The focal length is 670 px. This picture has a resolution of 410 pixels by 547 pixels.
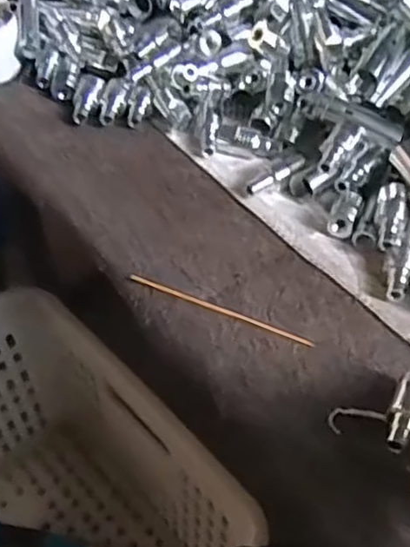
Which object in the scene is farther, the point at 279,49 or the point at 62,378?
the point at 62,378

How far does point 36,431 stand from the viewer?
3.237ft

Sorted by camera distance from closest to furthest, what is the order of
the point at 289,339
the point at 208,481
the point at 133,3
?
the point at 289,339, the point at 133,3, the point at 208,481

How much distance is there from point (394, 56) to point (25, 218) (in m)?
0.513

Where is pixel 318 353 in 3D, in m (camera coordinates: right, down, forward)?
(0.072, 0.051, 0.425)

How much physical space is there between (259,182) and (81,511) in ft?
2.048

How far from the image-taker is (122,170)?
538 millimetres

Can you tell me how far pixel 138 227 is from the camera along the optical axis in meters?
0.496

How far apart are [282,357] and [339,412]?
2.01 inches

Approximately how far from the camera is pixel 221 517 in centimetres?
68.3

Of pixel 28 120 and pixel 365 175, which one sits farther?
pixel 28 120

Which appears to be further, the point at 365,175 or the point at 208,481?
the point at 208,481

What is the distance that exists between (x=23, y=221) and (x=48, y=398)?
260 millimetres

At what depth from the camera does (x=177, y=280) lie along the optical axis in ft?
1.512

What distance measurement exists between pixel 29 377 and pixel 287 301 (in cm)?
54.3

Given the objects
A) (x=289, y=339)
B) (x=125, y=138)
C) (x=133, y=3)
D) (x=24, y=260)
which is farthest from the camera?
(x=24, y=260)

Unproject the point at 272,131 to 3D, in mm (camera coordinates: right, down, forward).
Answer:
(55, -114, 550)

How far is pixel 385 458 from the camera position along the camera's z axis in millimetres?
364

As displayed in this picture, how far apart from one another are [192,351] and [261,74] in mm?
263

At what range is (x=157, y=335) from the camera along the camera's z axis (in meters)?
0.446

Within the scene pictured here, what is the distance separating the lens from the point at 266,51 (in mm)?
573

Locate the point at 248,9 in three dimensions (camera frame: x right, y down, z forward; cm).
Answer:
(3.8, -22.4, 58.3)

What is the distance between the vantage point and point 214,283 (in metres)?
0.462
